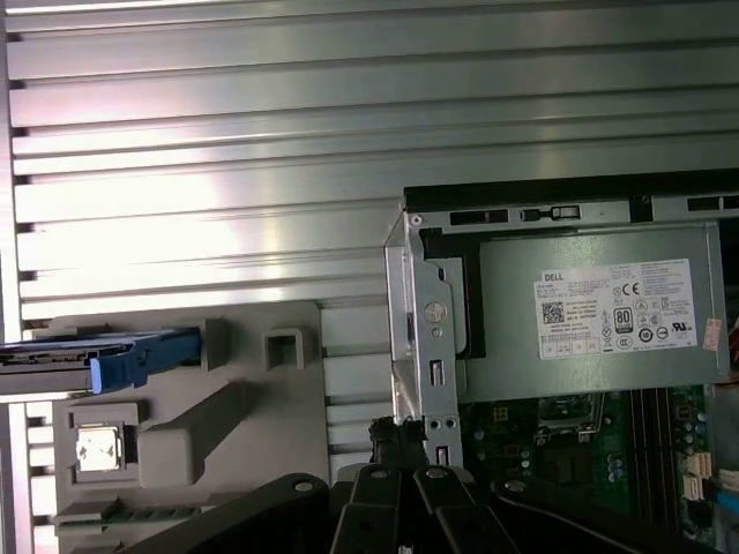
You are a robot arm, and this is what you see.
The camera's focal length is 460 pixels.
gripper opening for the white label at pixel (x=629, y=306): 42 millimeters.
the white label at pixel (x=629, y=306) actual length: 76 millimeters.
